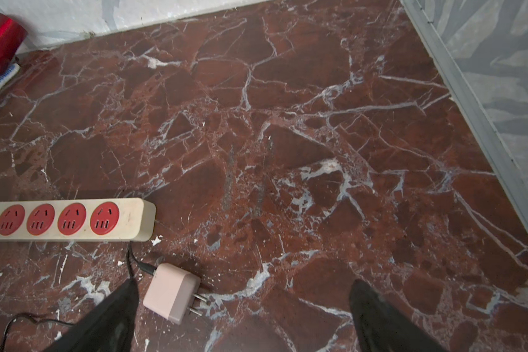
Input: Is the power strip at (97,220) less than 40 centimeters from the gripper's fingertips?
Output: yes
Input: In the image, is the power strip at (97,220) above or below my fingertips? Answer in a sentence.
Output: In the image, the power strip at (97,220) is above the fingertips.
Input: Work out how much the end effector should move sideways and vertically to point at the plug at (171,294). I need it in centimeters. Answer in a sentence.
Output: In the wrist camera view, aligning the jaws with the plug at (171,294) takes a move of 7.5 centimeters to the left and 11.9 centimeters down.
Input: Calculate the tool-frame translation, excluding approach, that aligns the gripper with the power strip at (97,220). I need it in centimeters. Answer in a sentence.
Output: In the tool frame, pointing the fingers straight at the power strip at (97,220) calls for a shift of 17.7 centimeters to the left and 7.9 centimeters down.
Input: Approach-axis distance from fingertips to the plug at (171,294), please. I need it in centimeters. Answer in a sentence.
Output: Along the tool axis, the plug at (171,294) sits beyond the tool tip by 7.8 centimeters.
